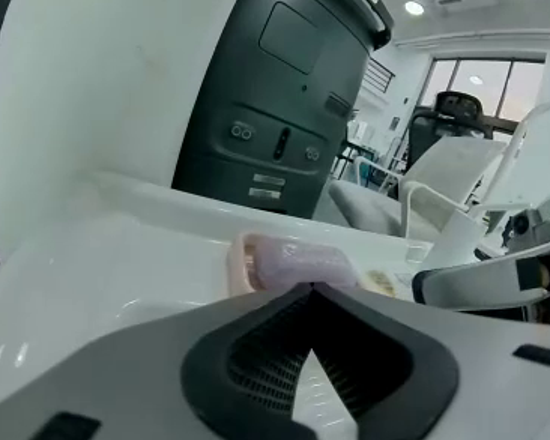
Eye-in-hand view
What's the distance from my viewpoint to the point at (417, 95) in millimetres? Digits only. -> 5034
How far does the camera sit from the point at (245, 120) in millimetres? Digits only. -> 481
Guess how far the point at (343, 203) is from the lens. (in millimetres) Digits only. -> 846
